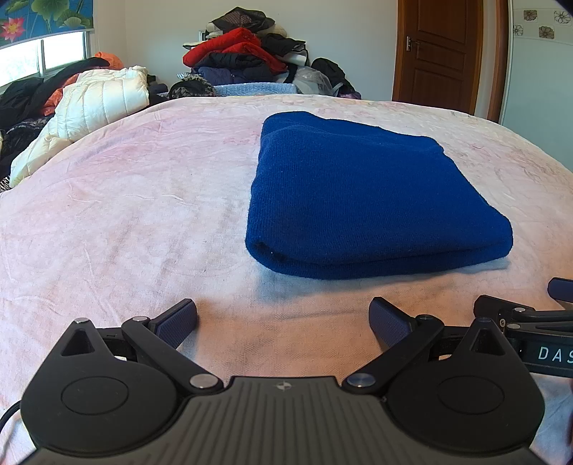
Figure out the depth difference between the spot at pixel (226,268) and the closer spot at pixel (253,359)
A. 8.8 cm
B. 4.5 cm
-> B
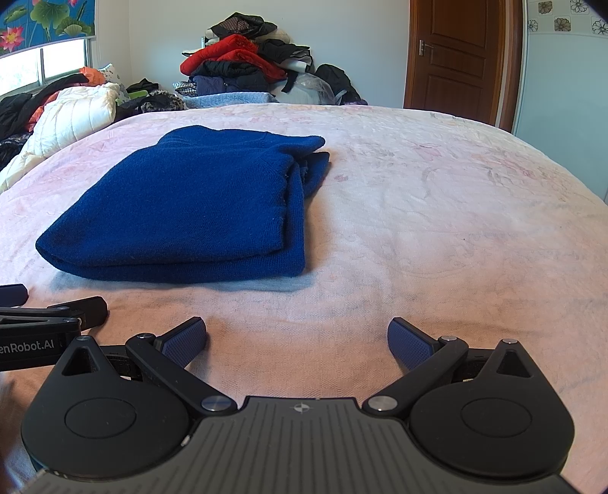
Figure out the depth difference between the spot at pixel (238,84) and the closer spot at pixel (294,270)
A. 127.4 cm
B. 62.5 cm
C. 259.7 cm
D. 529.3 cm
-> A
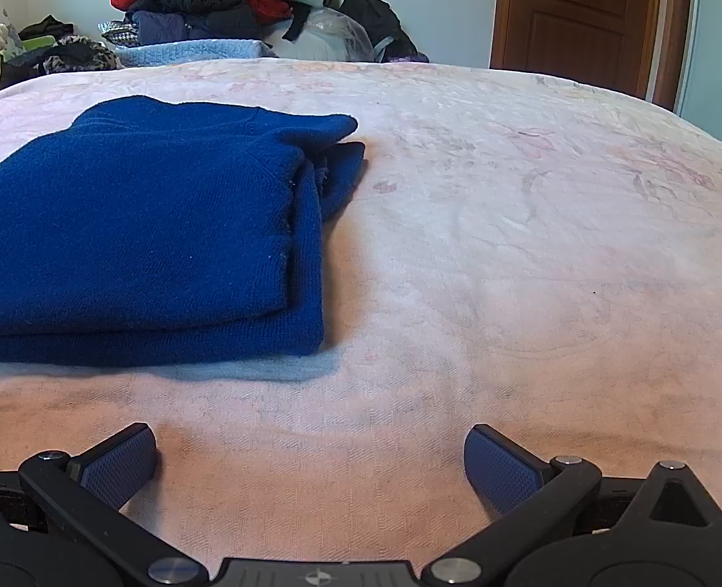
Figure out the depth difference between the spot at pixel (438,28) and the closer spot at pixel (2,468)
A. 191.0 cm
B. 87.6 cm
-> A
